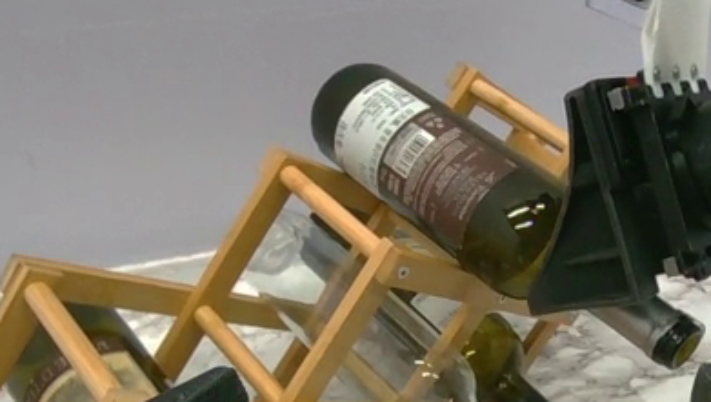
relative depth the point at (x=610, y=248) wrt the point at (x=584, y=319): -32.1 cm
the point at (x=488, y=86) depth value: 54.8 cm
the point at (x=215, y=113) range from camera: 70.4 cm
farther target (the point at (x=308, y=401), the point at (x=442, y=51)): the point at (x=442, y=51)
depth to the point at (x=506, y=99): 53.5 cm
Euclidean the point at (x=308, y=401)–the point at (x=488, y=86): 24.8 cm
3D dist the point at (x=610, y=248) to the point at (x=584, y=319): 34.2 cm
